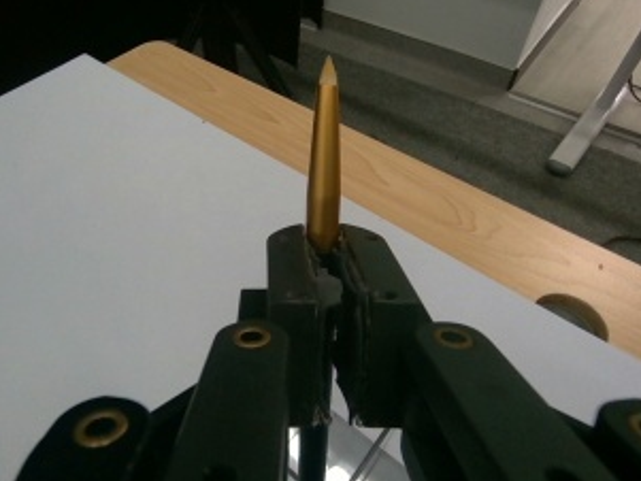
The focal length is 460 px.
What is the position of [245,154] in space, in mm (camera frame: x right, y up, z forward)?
(-67, 77, 410)

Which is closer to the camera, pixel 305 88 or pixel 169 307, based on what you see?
pixel 169 307

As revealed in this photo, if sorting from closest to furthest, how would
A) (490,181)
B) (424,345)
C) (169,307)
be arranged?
(424,345) < (169,307) < (490,181)

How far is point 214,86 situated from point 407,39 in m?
1.351

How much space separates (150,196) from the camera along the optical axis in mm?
373

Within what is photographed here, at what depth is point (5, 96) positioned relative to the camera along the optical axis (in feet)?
1.477

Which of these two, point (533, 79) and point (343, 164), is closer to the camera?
point (343, 164)

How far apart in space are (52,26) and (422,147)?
3.389 feet

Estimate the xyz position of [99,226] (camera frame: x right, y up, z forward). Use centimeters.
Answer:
(-17.4, 1.1, 35.0)

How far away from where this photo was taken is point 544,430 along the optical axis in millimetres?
54

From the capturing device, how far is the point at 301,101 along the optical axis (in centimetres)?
156.3

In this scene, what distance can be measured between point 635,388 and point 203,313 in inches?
10.67

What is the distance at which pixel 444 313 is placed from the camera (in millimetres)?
319

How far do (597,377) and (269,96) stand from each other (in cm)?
39.0

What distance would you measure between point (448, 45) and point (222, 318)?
1585mm

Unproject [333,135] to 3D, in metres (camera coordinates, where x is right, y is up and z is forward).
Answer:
(0.002, 0.022, 0.096)

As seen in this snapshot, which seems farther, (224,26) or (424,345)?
(224,26)

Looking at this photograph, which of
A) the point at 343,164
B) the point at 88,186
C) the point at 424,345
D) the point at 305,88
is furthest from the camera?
the point at 305,88

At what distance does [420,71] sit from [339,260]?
1.733 metres

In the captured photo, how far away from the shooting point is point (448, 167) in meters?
1.383

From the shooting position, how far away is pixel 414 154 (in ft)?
4.630

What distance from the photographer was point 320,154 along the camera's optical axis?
3.75 inches

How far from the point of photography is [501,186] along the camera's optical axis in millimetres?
1343
